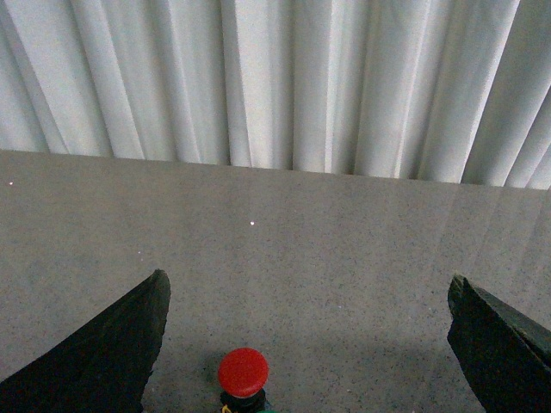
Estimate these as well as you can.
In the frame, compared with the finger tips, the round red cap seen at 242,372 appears lower.
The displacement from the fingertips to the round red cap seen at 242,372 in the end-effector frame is 33 mm left, 161 mm down and 83 mm forward.
